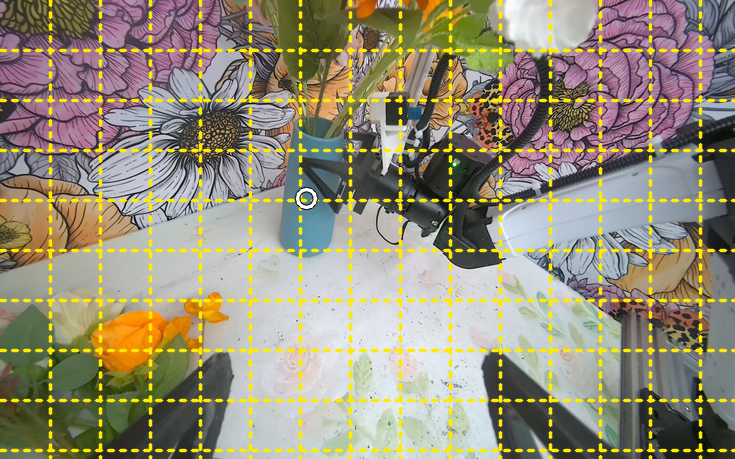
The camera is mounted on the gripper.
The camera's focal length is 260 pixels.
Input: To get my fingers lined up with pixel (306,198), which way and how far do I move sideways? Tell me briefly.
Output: 7.4 cm to the left, more or less.
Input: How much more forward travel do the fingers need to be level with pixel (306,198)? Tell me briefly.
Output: 30.6 cm ahead.
